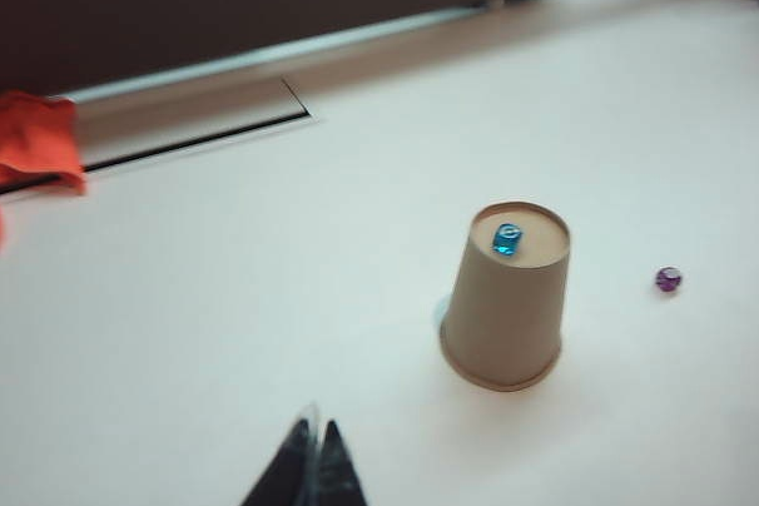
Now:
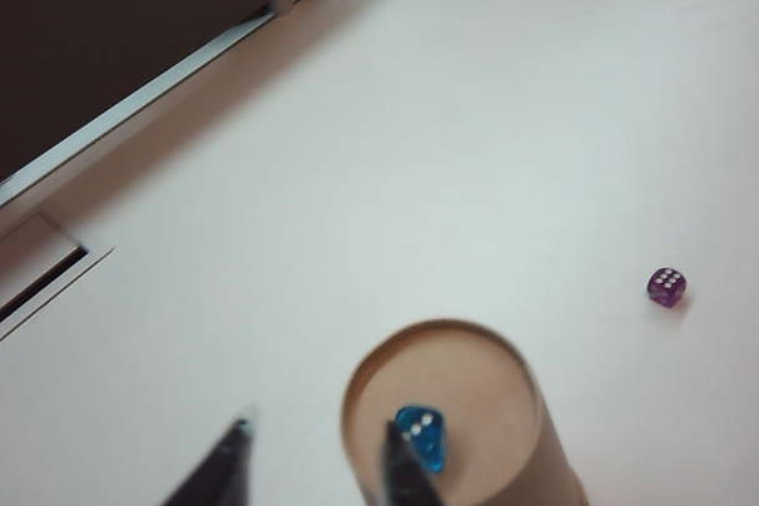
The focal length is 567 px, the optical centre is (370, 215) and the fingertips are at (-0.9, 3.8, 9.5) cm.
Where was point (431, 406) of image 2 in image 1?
[519, 228]
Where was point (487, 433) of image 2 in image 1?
[537, 252]
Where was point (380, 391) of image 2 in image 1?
[498, 218]
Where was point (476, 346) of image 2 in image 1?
[549, 223]
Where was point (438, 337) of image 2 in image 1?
[533, 214]
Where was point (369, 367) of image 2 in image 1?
[496, 209]
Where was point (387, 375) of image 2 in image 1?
[503, 215]
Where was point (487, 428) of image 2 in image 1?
[538, 251]
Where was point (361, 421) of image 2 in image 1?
[484, 222]
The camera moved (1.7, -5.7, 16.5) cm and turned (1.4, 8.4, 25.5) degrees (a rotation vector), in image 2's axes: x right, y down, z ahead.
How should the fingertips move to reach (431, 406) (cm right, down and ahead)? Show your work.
Match in image 1: (519, 228)
Lens distortion: small
Without the rotation = (519, 228) rotated by (-1.4, -8.4, -25.5) degrees = (430, 195)
Parallax in y = 195 - 406 = -211 px
Pixels from centre = 195 - 215 = -20 px
Depth = (focal length * move down - pixels from centre * move ahead) / parallax = (567 * (-5.7) - (-20) * 16.5) / (-211) = (-3231.9 - (-330)) / (-211) = -2901.9 / (-211) = 13.8 cm
Right of the camera = (x - centre x) * depth / focal length = (431 - 370) * 13.8 / 567 = 1.5 cm
Down from the camera = (y - centre y) * depth / focal length = (406 - 215) * 13.8 / 567 = 4.6 cm
Offset = (right, down, depth) - fingertips = (1.5, 4.6, 13.8) - (-0.9, 3.8, 9.5) = (2.4, 0.8, 4.3) cm
Is that point where the fingertips would close? no
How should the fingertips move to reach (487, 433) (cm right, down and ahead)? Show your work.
Match in image 1: (537, 252)
Lens distortion: small
Without the rotation = (537, 252) rotated by (-1.4, -8.4, -25.5) degrees = (455, 209)
Parallax in y = 209 - 433 = -224 px
Pixels from centre = 209 - 215 = -6 px
Depth = (focal length * move down - pixels from centre * move ahead) / parallax = (567 * (-5.7) - (-6) * 16.5) / (-224) = (-3231.9 - (-99)) / (-224) = -3132.9 / (-224) = 14.0 cm
Right of the camera = (x - centre x) * depth / focal length = (487 - 370) * 14.0 / 567 = 2.9 cm
Down from the camera = (y - centre y) * depth / focal length = (433 - 215) * 14.0 / 567 = 5.4 cm
Offset = (right, down, depth) - fingertips = (2.9, 5.4, 14.0) - (-0.9, 3.8, 9.5) = (3.8, 1.6, 4.5) cm
Is that point where the fingertips would close? no
